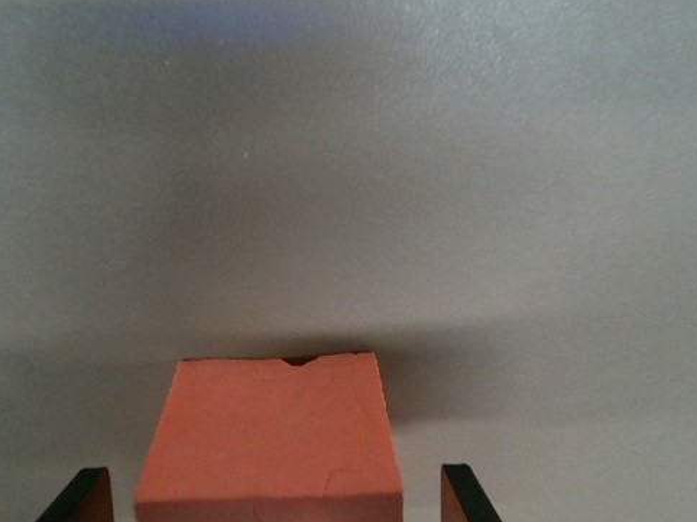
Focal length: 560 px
the orange block observed depth = 12.7 cm
